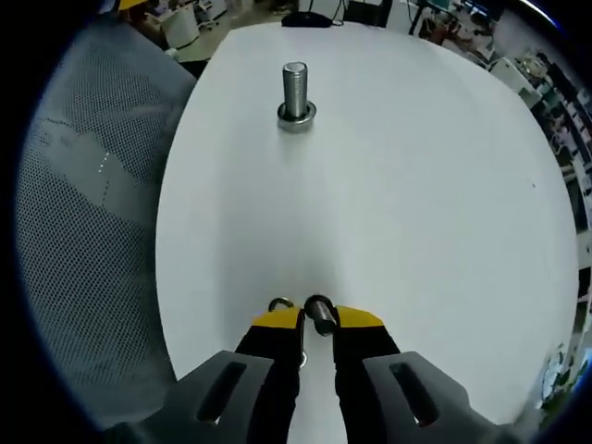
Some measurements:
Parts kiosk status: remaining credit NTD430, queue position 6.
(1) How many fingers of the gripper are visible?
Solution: Two gripper fingers are visible.
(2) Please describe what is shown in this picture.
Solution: A wide-angle view shows a gripper with yellow-tipped fingers over a white tabletop, with a metal bolt standing upright farther away, small metal parts near the fingertips, and a cluttered room in the background.
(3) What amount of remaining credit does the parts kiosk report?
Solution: NTD430
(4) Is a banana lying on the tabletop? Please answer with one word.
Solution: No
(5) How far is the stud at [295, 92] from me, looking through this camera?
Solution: The camera is 14cm from the stud at [295, 92].
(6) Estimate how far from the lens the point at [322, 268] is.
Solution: About 15cm from the camera.
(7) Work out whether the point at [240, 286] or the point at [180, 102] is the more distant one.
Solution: The point at [180, 102] is the farther one.
